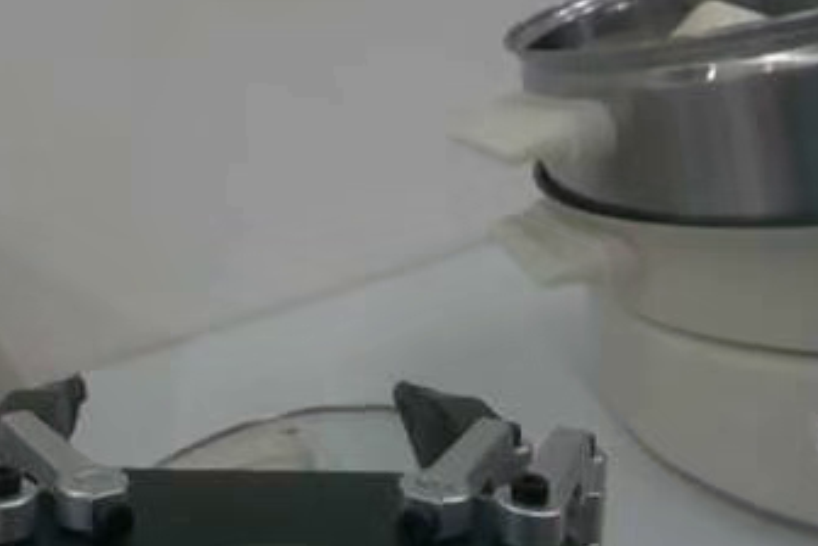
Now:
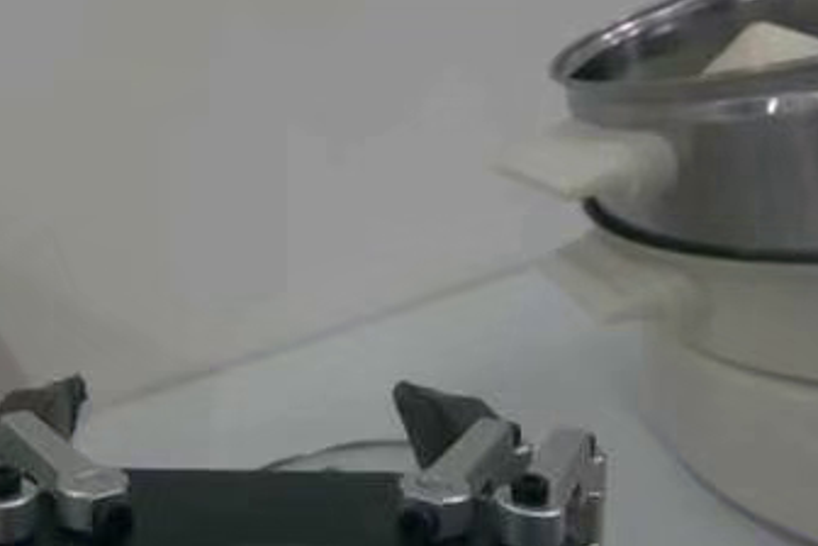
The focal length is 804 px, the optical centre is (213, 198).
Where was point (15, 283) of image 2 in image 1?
out of view
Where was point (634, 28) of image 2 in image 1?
[588, 5]
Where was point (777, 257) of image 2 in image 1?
[707, 221]
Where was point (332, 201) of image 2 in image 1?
[301, 174]
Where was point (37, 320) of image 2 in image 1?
[8, 288]
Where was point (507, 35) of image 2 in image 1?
[477, 12]
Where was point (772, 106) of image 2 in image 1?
[712, 73]
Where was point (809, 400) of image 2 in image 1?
[735, 362]
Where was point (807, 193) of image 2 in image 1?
[734, 159]
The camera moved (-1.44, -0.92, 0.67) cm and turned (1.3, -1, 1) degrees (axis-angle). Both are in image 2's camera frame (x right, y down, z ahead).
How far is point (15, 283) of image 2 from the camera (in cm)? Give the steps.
In image 1: out of view, so can't triangulate
Depth by eye ≈ 75.6 cm
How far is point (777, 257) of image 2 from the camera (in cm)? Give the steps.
In image 1: (707, 221)
Lens distortion: too large to triangulate
Depth by eye ≈ 28.6 cm
